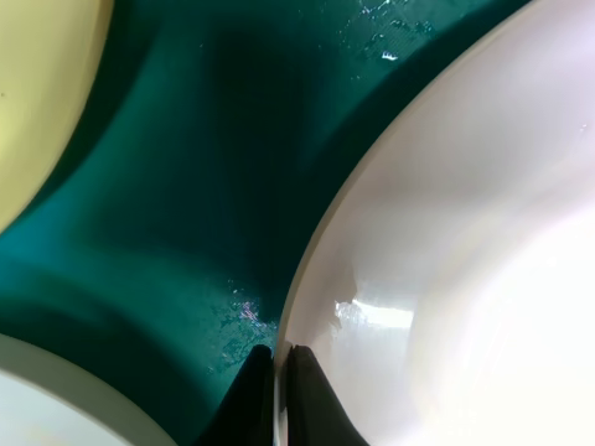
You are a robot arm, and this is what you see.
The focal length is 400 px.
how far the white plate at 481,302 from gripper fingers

around 0.053 m

